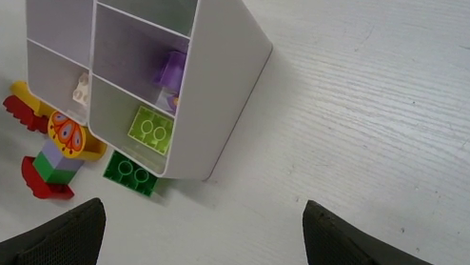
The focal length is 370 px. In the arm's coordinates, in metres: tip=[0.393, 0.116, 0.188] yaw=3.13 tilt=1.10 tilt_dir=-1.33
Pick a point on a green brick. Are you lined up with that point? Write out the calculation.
Green brick: pixel (53, 176)
Where the gripper would land if lowered vertically: (304, 217)
Error right in the picture ~ -0.263 m
Error up in the picture ~ 0.044 m
Picture right, in the arm's axes = (cos(yaw), sin(yaw)) = (cos(3.13), sin(3.13)) = (-1.000, 0.012)
Picture up, in the arm's axes = (-sin(yaw), cos(yaw)) = (-0.012, -1.000)
Move = error right * picture right + error up * picture up = -0.263 * (-1.000, 0.012) + 0.044 * (-0.012, -1.000) = (0.262, -0.047) m
Target = tip + move = (0.393, 0.116) + (0.262, -0.047) = (0.655, 0.069) m
Length of the move = sqrt(0.262**2 + (-0.047)**2) = 0.266 m
Lined up (within 0.02 m)? 0.266 >= 0.02, so no
